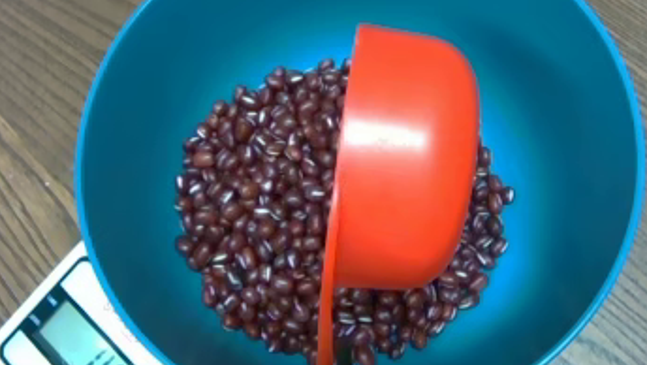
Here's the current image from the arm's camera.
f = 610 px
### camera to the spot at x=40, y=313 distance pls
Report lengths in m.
0.259m

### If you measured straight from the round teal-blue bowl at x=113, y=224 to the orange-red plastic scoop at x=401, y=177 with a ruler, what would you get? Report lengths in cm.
10.1cm

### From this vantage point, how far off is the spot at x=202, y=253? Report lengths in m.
0.219m

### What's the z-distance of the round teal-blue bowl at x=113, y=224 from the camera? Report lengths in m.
0.192m

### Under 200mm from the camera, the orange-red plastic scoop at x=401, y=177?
yes

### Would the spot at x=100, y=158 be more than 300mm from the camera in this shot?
no

